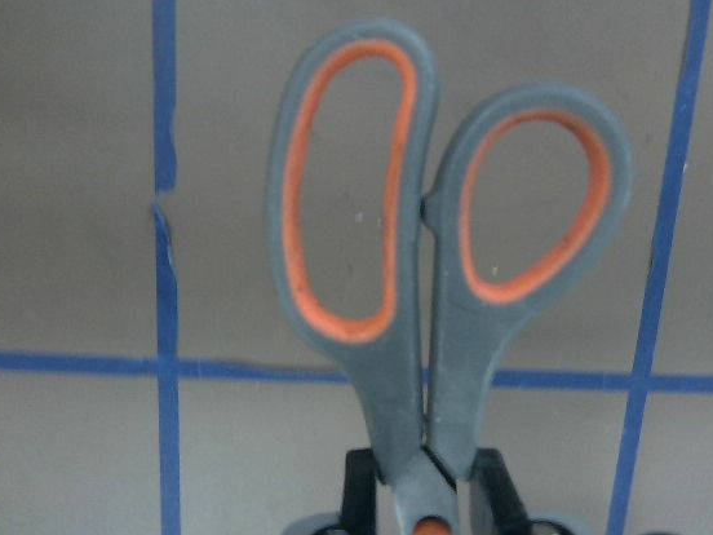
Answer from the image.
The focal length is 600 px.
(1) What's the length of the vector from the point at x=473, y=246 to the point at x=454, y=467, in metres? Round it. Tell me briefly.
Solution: The point at x=473, y=246 and the point at x=454, y=467 sit about 0.16 metres from each other.
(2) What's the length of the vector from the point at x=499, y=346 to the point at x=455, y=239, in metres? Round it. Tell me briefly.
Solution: The point at x=499, y=346 and the point at x=455, y=239 sit about 0.03 metres from each other.
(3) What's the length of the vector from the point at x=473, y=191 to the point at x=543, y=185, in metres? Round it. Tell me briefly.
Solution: The point at x=473, y=191 and the point at x=543, y=185 sit about 0.03 metres from each other.
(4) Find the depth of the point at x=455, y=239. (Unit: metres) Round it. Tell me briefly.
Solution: From the lens, the point at x=455, y=239 is about 0.14 metres away.
